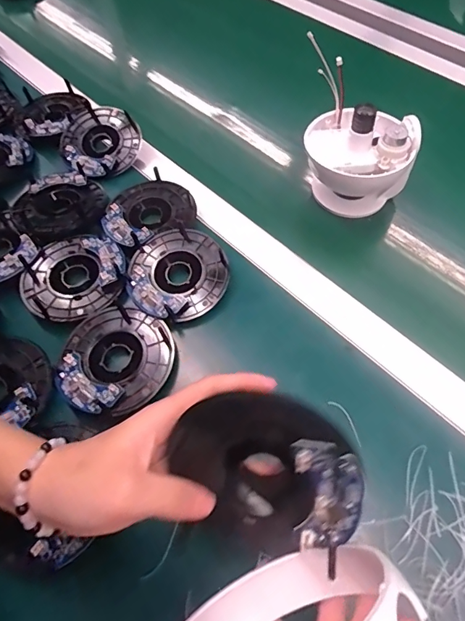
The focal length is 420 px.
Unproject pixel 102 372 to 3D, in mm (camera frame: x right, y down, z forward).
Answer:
(-119, 54, 409)

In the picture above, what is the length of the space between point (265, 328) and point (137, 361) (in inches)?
5.02

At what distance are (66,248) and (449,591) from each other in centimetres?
45.2

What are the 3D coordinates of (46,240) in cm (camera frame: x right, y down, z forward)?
(-20.0, -7.9, 46.9)

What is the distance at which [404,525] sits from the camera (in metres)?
0.339

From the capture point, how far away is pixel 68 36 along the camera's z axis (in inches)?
32.79

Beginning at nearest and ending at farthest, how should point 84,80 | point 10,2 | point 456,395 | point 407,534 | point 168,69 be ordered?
point 407,534
point 456,395
point 10,2
point 84,80
point 168,69

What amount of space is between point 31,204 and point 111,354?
0.732ft

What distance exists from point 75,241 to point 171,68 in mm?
1208

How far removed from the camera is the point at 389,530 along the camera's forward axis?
33.9 cm

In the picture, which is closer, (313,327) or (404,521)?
(404,521)

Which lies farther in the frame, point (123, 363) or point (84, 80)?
point (84, 80)

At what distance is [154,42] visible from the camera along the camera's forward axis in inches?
51.46

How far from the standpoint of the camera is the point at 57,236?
46.9 centimetres

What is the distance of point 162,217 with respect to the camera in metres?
0.482

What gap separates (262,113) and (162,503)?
1.578m

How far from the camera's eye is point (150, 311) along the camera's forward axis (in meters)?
0.421

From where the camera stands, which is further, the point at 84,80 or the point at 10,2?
the point at 84,80

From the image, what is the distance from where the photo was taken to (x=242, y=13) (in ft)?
3.705

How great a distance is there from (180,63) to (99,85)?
1.789 ft

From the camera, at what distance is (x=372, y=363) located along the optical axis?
0.395 m

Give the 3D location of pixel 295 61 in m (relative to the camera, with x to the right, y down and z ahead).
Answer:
(0.205, -0.811, 1.287)

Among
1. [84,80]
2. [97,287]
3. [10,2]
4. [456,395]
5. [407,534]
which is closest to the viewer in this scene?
[407,534]
